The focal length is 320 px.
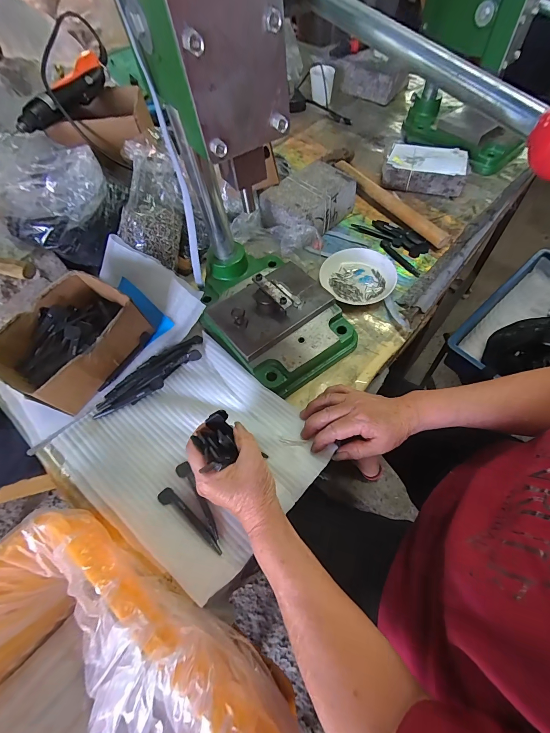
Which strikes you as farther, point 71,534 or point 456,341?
point 456,341

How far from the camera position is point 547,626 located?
151 millimetres

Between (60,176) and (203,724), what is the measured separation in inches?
23.96

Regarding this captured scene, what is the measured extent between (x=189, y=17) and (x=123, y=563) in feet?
1.428

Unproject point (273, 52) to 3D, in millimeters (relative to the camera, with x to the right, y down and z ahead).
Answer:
(2, -209, 223)

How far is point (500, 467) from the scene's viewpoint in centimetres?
28.5

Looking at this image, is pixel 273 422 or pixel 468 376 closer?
pixel 273 422

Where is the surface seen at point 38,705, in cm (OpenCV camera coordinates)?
(-28.7, 42.1, 40.6)

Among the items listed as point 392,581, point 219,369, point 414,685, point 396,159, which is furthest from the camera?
point 396,159

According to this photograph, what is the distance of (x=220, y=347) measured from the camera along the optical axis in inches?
17.86

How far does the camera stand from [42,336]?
452 millimetres

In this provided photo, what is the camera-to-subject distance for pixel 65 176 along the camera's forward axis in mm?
459

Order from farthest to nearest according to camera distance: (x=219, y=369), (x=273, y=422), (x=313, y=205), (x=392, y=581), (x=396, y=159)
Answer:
(x=396, y=159) → (x=313, y=205) → (x=219, y=369) → (x=273, y=422) → (x=392, y=581)

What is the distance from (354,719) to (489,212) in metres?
0.699

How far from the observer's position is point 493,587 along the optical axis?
7.53 inches

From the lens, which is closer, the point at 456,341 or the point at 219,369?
the point at 219,369

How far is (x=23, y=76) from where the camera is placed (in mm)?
667

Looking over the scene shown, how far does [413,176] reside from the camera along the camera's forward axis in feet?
1.914

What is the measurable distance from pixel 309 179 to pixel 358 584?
60.8cm

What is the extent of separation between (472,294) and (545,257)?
39.7cm

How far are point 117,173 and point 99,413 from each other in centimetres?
40.9

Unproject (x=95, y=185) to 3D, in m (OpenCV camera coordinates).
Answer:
(-0.238, -0.244, 0.473)

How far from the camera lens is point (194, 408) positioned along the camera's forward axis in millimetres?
421
